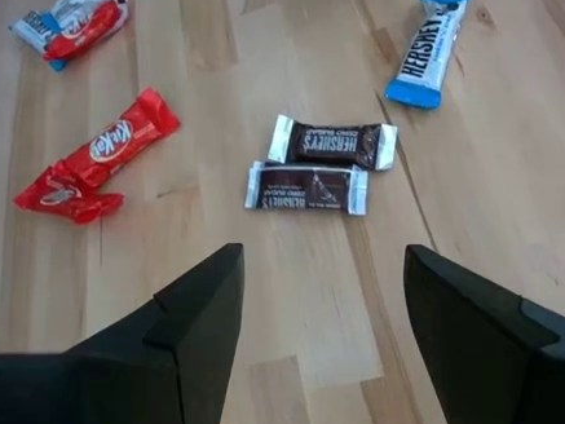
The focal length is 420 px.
From the tips of the fingers, how far forward along the approach axis is the dark brown candy bar at pixel (286, 186)? Spell it out.
Answer:
One hundred forty-nine millimetres
How far left or right should I steer the arm to line up with the dark brown candy bar at pixel (286, 186)? Spell it out.
Answer:
Left by sixteen millimetres
